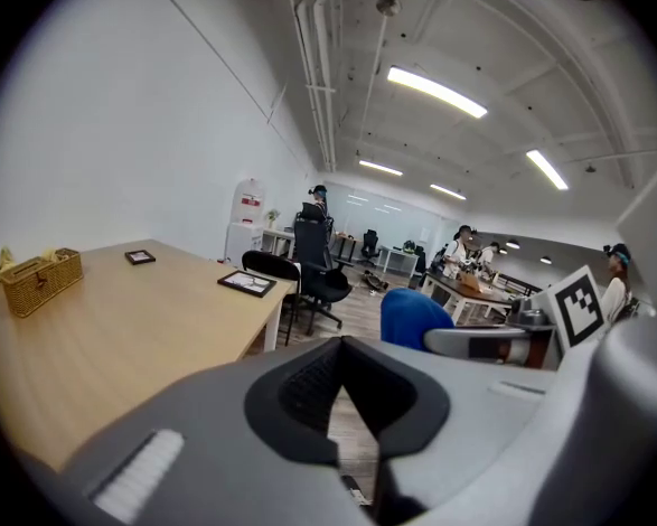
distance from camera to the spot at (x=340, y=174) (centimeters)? It's roughly 473 centimeters from the lens.
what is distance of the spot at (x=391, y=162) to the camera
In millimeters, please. It's 4480 millimeters away.
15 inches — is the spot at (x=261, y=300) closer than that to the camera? No
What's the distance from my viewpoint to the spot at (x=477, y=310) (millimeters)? The camera is 3302 millimeters from the spot at (x=477, y=310).
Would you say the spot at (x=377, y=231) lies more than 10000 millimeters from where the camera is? No
